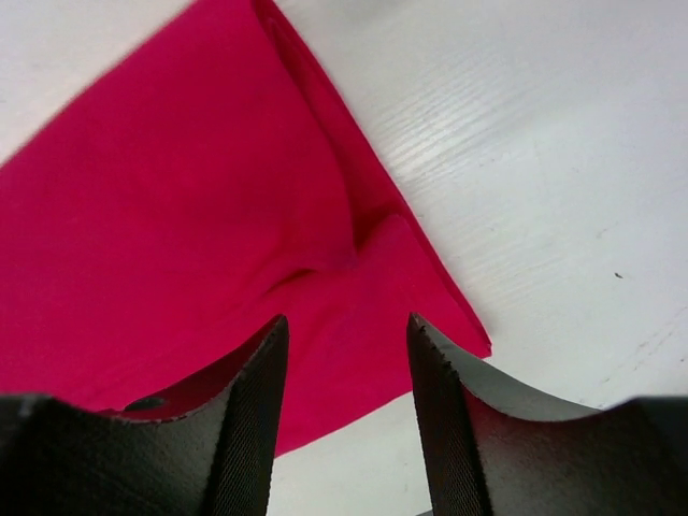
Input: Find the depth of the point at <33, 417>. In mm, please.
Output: Around 35 mm.
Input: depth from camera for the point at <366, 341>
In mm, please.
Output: Around 242 mm.
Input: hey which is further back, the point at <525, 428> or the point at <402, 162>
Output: The point at <402, 162>.
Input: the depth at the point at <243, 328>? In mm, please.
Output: Around 233 mm.
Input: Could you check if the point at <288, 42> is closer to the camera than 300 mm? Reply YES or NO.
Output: YES.
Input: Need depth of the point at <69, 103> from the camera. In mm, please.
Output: Around 177 mm.
